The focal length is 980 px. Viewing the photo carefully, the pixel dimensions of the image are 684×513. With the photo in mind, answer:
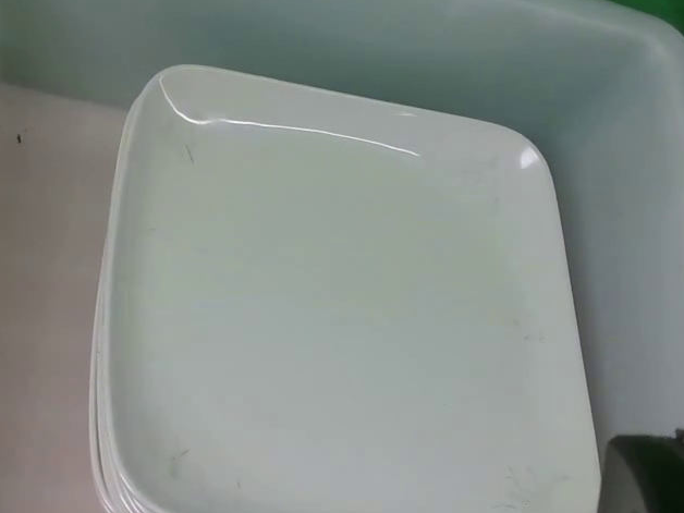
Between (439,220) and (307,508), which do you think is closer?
(307,508)

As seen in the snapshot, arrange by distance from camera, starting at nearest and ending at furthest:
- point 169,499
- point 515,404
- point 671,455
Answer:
point 671,455 → point 169,499 → point 515,404

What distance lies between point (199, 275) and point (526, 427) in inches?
6.90

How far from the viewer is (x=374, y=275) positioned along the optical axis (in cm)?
50.4

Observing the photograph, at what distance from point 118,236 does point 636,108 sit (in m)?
0.287

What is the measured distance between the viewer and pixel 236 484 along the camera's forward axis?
422 mm

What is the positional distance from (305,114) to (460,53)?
0.296 feet

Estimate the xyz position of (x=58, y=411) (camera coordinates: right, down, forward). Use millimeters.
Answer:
(-140, 76, 479)

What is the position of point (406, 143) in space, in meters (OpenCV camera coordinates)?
(0.036, -0.063, 0.545)

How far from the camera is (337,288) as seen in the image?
0.493 m

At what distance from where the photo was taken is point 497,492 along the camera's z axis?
1.511 feet

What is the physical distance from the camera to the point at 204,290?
0.467 m

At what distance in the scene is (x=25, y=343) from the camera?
489 mm

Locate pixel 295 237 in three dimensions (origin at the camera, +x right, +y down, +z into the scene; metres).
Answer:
(-0.024, -0.009, 0.499)

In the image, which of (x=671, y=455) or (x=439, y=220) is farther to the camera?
(x=439, y=220)

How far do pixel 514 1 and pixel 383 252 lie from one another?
14.4cm

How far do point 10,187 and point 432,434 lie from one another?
26.0 centimetres

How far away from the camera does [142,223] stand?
1.532 ft

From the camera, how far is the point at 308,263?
49.5 centimetres

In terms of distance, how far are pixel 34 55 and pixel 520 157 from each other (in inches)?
10.83

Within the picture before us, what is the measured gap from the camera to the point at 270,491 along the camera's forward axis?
426mm

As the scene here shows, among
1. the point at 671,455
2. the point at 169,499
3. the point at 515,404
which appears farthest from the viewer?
the point at 515,404

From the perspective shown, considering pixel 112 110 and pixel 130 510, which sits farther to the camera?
pixel 112 110
